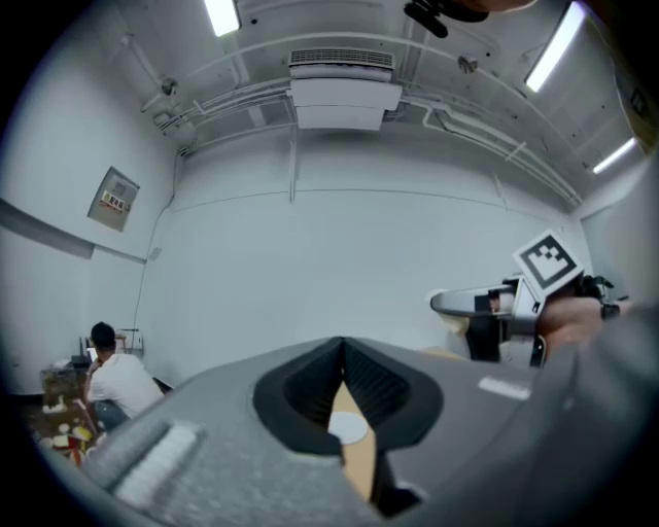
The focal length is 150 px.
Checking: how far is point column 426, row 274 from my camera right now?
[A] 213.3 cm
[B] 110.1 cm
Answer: B
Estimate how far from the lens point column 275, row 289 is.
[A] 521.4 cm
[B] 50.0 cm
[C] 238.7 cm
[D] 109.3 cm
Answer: D
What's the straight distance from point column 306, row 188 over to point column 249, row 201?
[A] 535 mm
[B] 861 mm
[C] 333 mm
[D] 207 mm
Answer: A
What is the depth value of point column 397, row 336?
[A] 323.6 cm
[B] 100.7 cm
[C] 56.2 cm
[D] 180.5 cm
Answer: B
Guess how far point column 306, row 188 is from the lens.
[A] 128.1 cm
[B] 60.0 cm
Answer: A
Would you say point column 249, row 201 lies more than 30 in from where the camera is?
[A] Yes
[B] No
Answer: A
